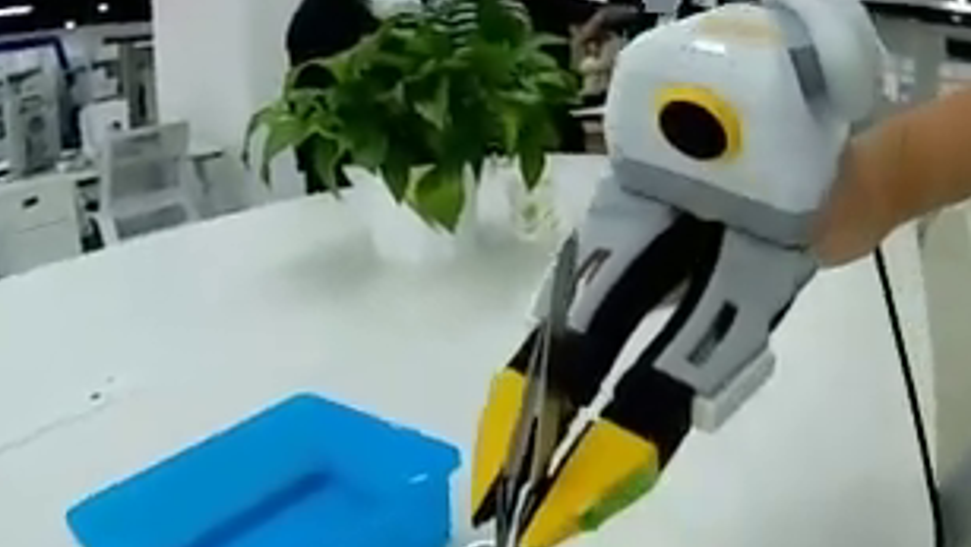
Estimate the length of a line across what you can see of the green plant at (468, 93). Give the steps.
Actual size: about 35.7 cm
Opposite edges: (308, 181), (561, 44)
Apparent size = sqrt((561 - 308)^2 + (181 - 44)^2) = 288 px
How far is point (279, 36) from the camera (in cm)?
302.8
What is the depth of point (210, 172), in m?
3.00
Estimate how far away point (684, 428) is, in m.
0.19
